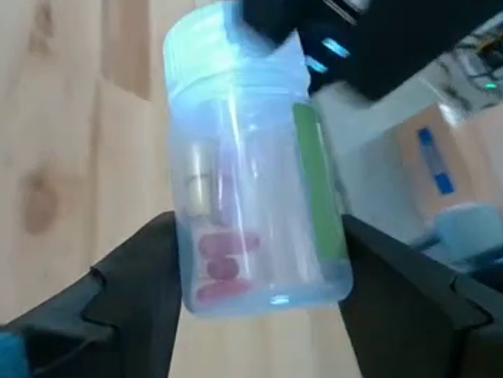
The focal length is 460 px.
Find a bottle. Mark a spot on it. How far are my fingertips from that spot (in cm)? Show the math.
Where the fingertips would meet: pixel (265, 236), depth: about 11.0 cm
Bottle: pixel (263, 246), depth: about 8.9 cm
Ahead = object depth - fingertip depth = 8.9 - 11.0 = -2.1 cm
Right of the fingertips: about -0.2 cm
Down from the fingertips: about -0.2 cm
Distance = sqrt(ahead^2 + right^2 + down^2) = sqrt((-2.1)^2 + (-0.2)^2 + (-0.2)^2) = 2.1 cm
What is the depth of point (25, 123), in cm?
25.4
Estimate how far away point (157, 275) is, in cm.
7.5
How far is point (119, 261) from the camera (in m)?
0.078
